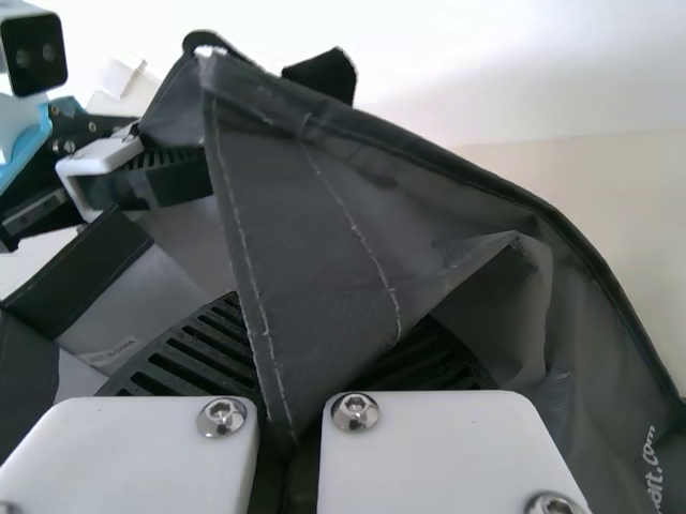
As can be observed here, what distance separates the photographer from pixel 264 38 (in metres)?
0.532

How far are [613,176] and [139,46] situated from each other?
2.298 ft

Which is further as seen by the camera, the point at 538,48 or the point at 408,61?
the point at 408,61

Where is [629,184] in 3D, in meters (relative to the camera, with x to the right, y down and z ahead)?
(0.282, -0.070, 0.411)

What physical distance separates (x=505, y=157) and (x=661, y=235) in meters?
0.208

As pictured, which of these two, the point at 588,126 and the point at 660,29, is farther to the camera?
the point at 588,126

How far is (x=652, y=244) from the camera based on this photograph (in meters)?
0.375

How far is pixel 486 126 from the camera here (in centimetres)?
52.3

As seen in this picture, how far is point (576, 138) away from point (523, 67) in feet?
0.402

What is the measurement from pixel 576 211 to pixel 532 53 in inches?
6.54

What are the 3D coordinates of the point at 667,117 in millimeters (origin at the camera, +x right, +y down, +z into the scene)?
(302, -130, 389)

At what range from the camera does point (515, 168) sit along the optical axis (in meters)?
0.515

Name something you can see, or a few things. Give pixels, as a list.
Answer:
- bag [312, 214]

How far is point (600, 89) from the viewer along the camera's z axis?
39.0 cm

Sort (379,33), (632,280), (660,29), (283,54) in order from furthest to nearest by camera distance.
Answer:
(283,54)
(379,33)
(632,280)
(660,29)

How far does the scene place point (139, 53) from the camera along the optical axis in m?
0.689

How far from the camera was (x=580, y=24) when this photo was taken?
13.19 inches

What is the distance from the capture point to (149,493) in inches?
2.20
